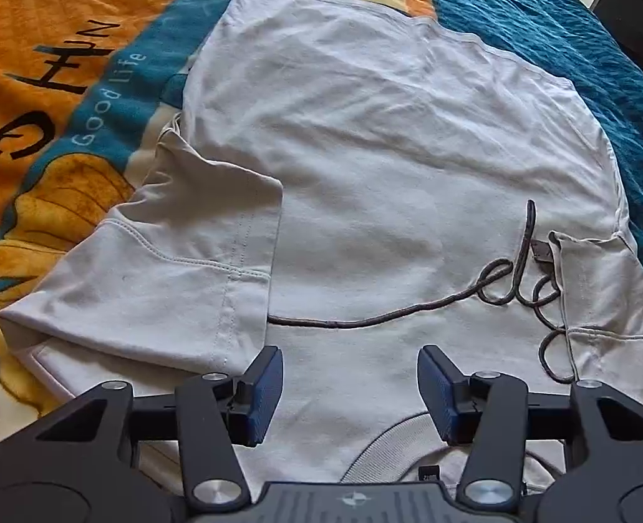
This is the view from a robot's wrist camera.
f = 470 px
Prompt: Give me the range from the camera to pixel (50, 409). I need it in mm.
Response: That's 162 millimetres.

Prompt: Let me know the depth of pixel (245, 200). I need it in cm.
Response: Depth: 28.3 centimetres.

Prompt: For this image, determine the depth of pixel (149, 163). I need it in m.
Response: About 0.297 metres from the camera.

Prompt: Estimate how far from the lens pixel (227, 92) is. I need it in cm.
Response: Around 34.1 centimetres.

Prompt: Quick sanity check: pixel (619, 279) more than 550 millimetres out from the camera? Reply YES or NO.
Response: NO.

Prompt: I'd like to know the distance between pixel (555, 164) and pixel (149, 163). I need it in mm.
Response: About 350 millimetres.

